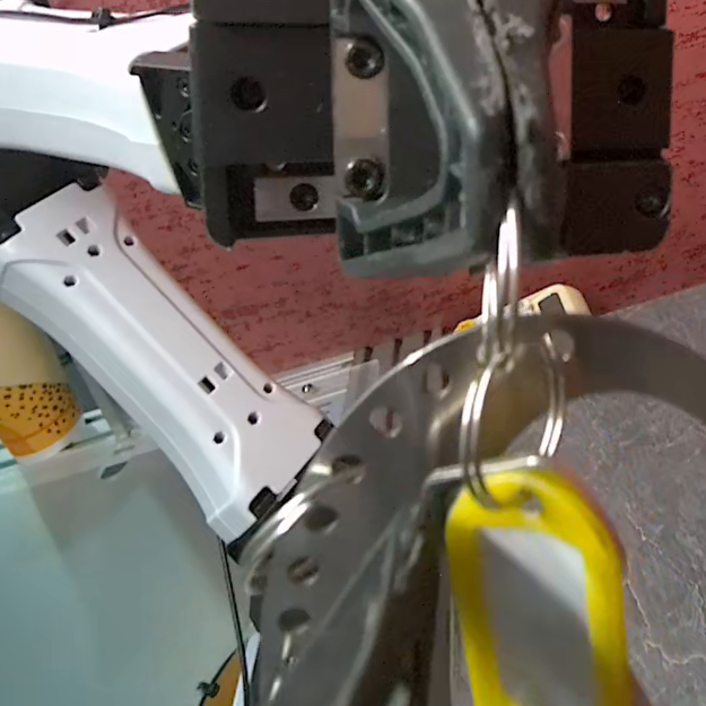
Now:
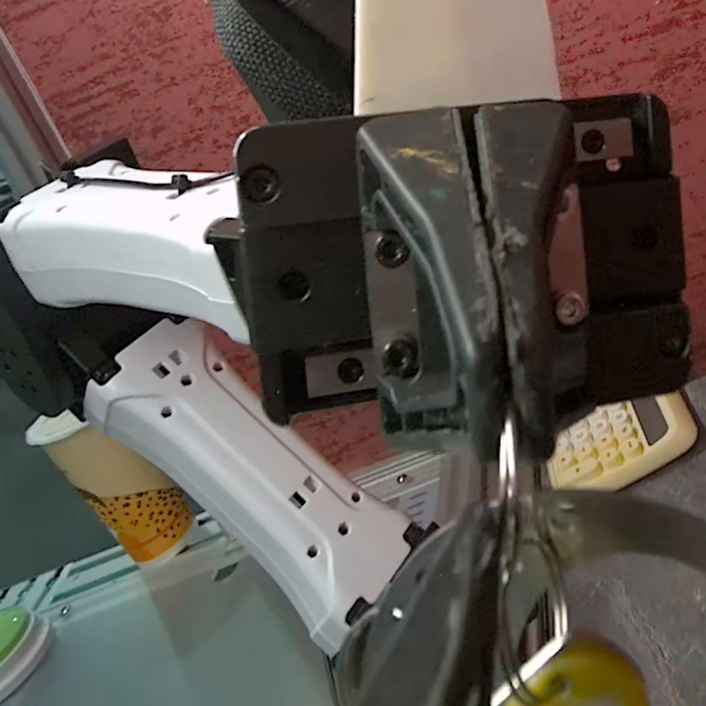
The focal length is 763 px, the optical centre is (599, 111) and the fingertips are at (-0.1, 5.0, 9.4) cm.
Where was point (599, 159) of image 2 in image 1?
[589, 3]
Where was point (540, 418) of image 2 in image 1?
[544, 211]
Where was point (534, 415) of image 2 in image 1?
[539, 205]
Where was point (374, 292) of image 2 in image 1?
[340, 106]
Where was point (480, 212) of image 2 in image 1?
[478, 4]
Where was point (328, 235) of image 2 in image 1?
[289, 42]
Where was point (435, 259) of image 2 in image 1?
[426, 46]
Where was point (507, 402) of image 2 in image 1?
[511, 188]
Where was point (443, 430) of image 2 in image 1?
[416, 245]
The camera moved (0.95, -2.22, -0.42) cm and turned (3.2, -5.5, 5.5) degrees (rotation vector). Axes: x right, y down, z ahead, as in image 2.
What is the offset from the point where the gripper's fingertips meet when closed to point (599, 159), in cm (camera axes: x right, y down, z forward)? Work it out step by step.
Same point in image 1: (589, 3)
Lens distortion: small, but non-square pixels can throw off triangulation
Estimated depth: about 19.2 cm
Right of the camera = (x - centre x) * depth / focal length = (599 - 599) * 19.2 / 763 = 0.0 cm
Down from the camera = (y - centre y) * depth / focal length = (159 - 111) * 19.2 / 763 = 1.2 cm
Offset = (right, down, depth) - fingertips = (0.0, 1.2, 19.2) - (-0.1, 5.0, 9.4) = (0.1, -3.8, 9.8) cm
Between the fingers? no
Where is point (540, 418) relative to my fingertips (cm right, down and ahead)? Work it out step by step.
Same point in image 1: (544, 211)
Lens distortion: small, but non-square pixels can throw off triangulation
Estimated depth: about 9.9 cm
Right of the camera: about -0.8 cm
Down from the camera: about 3.7 cm
Offset = (right, down, depth) - fingertips = (-0.8, 3.7, 9.9) - (-0.1, 5.0, 9.4) = (-0.7, -1.3, 0.5) cm
Between the fingers? maybe
